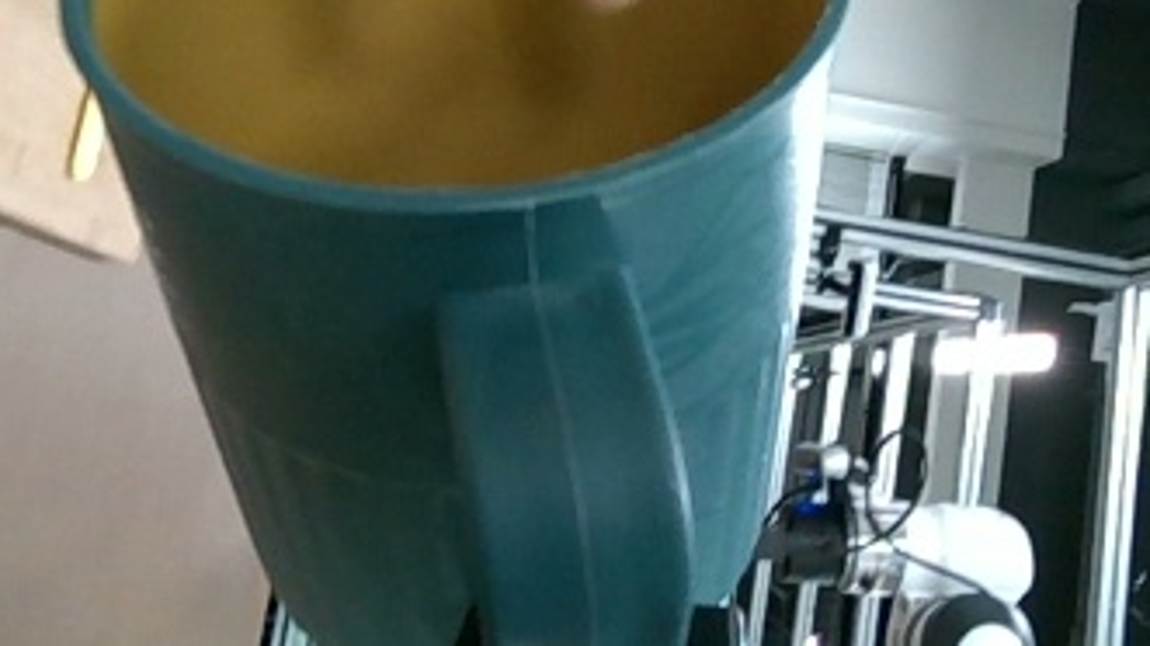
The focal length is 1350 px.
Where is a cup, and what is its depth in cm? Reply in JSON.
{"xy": [477, 227], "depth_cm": 10.9}
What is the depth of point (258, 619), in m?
1.71
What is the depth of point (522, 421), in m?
0.11
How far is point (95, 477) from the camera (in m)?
0.93
